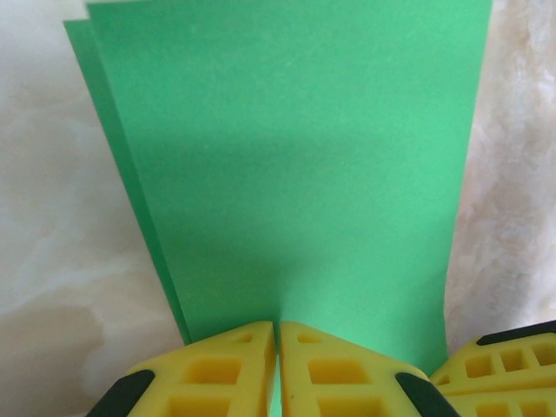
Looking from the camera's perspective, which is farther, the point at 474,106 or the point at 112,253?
the point at 474,106

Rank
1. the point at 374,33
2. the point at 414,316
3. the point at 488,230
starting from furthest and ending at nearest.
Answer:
the point at 488,230 > the point at 414,316 > the point at 374,33

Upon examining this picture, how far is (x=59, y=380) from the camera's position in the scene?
2.66 inches

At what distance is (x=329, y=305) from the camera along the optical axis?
0.103 m

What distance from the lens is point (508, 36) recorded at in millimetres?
147

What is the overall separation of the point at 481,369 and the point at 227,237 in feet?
0.331

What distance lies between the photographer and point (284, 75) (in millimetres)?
81

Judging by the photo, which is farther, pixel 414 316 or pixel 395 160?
pixel 414 316

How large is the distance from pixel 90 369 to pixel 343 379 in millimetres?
53

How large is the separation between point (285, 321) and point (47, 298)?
54 millimetres

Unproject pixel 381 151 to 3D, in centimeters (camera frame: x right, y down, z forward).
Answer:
(3.3, -1.8, 10.2)

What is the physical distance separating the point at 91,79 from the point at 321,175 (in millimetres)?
58

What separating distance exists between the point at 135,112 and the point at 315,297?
6.8 cm

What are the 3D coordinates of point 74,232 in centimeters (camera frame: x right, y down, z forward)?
(-3.9, 0.4, 6.6)

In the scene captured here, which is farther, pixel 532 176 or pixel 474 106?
pixel 532 176

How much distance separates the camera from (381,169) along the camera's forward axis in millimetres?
103

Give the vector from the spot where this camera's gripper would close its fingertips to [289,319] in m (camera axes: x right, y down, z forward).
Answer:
(0.004, -0.004, 0.002)

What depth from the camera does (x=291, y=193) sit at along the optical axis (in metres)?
0.089

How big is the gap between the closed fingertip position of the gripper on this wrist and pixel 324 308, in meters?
0.018

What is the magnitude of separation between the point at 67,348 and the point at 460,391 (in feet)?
0.372

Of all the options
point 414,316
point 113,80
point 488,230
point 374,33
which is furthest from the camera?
point 488,230

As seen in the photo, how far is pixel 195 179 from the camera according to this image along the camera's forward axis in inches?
2.97

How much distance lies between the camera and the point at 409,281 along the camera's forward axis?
0.124m

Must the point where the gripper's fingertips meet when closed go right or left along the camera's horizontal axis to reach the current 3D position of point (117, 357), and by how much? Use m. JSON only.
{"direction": "left", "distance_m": 0.034}

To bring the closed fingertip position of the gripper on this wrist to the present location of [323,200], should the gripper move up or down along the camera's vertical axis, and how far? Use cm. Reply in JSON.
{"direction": "up", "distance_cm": 3.7}

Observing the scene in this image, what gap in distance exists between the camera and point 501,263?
165 millimetres

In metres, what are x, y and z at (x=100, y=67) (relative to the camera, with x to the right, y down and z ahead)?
(-0.033, -0.028, 0.065)
